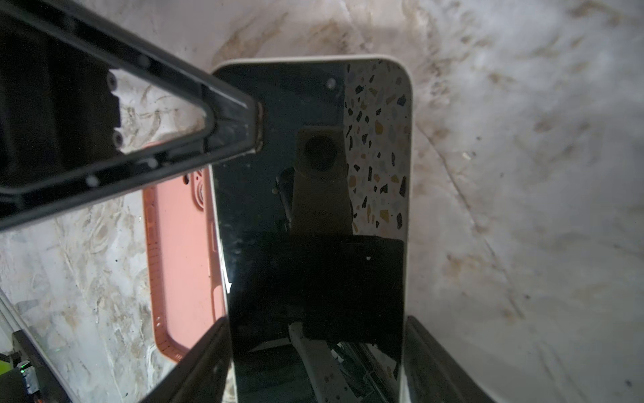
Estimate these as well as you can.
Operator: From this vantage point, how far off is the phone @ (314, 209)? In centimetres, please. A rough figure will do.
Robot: around 8 centimetres
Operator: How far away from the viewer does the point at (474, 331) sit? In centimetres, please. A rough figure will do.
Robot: around 9 centimetres
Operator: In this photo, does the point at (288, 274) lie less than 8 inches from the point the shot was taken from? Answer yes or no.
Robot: yes
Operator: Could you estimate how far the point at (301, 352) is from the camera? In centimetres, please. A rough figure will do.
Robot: around 9 centimetres
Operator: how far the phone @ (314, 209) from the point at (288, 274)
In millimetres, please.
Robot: around 25 millimetres
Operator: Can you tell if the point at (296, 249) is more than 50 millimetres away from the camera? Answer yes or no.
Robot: yes
